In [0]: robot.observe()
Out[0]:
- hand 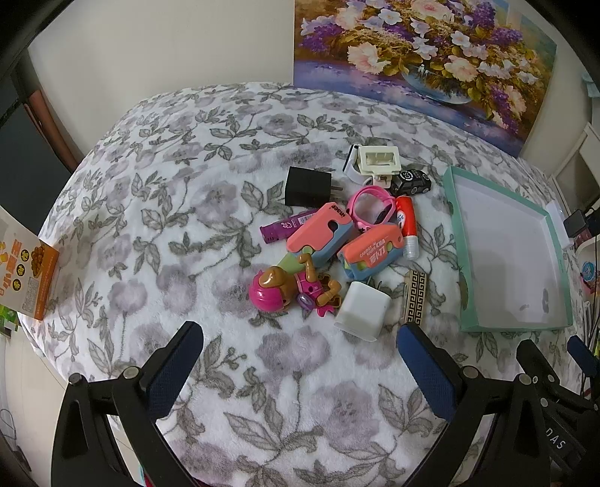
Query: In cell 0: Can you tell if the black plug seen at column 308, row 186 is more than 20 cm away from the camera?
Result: Yes
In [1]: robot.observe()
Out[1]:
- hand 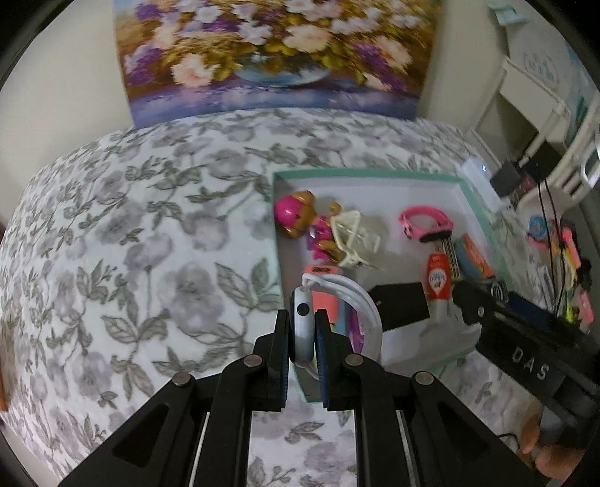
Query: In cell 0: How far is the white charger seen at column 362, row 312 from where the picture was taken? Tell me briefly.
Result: Somewhere near 19.3 cm.
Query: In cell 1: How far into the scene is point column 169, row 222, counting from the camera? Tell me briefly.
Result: The depth is 24.3 cm.
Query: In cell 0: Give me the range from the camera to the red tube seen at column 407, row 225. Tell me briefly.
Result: Depth: 23.5 cm.
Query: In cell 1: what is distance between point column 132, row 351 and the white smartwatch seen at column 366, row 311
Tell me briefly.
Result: Roughly 22.5 cm.
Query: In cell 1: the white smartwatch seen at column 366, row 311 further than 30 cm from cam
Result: No
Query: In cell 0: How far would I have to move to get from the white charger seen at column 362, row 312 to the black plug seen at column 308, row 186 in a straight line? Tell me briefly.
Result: ~14.6 cm
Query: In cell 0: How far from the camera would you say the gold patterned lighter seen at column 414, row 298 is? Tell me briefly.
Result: I'd say 20.7 cm.
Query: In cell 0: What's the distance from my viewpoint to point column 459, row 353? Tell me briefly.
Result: 19.4 cm or so.
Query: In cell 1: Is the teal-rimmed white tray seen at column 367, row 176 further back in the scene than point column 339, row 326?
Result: Yes
